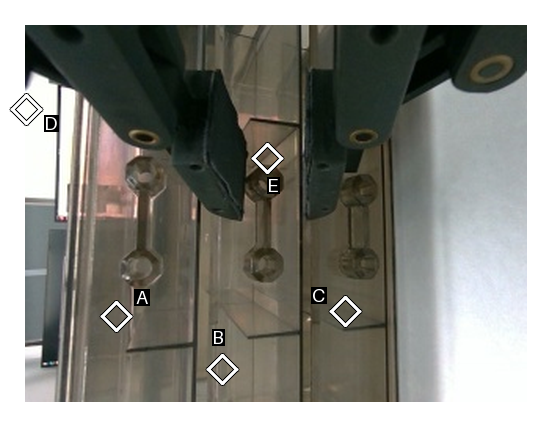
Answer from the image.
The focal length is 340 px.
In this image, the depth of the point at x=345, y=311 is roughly 11.6 cm.
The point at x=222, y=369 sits 10.5 cm from the camera.
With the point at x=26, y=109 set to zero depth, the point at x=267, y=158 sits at -247.9 cm.
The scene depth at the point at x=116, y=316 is 9.7 cm.
